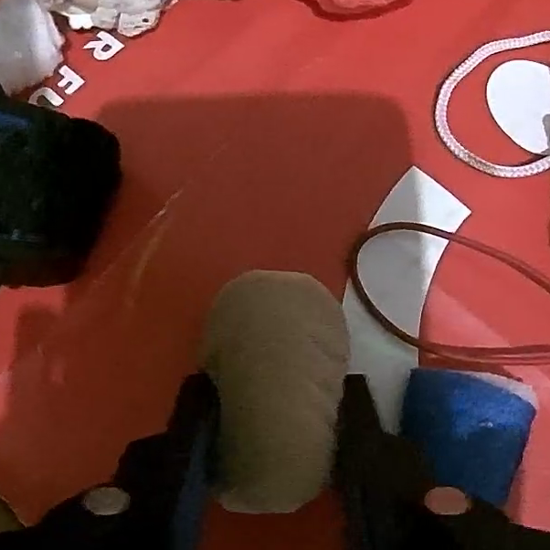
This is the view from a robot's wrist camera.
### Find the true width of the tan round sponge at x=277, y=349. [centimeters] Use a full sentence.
The real width of the tan round sponge at x=277, y=349 is roughly 2.3 cm.

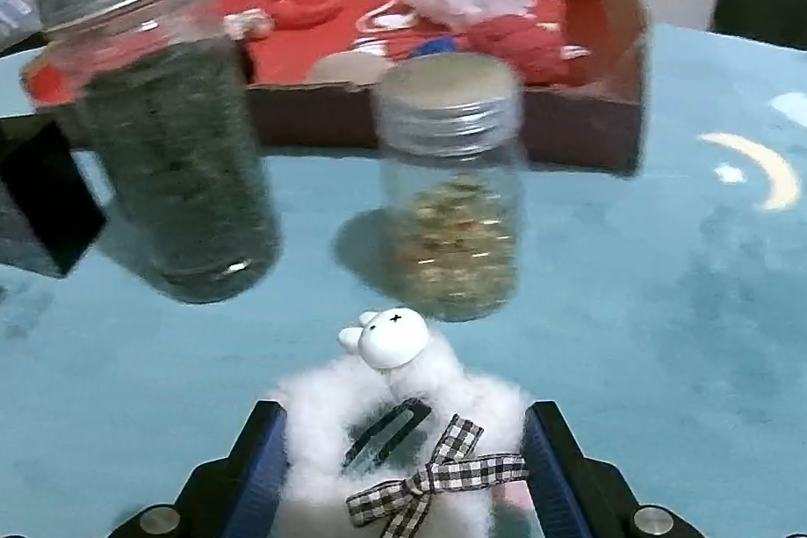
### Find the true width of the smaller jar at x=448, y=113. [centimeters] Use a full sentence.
The real width of the smaller jar at x=448, y=113 is roughly 4.0 cm.

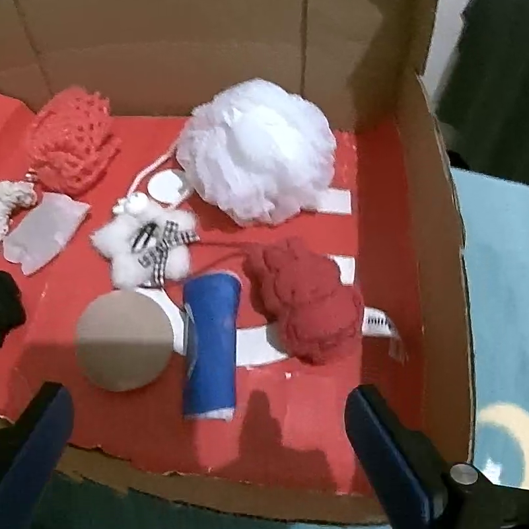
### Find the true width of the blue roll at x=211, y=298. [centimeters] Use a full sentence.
The real width of the blue roll at x=211, y=298 is roughly 2.4 cm.

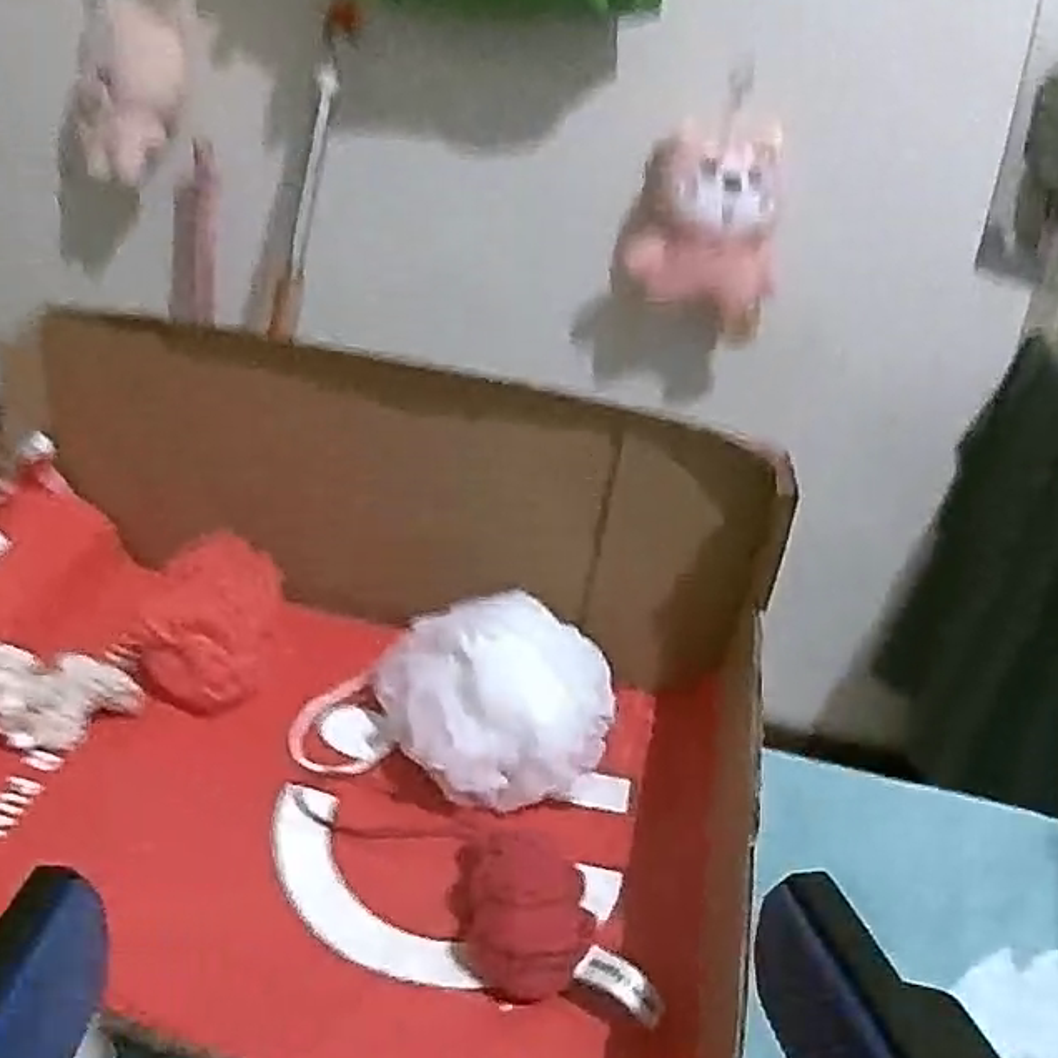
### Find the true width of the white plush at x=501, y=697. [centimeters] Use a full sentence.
The real width of the white plush at x=501, y=697 is roughly 9.5 cm.

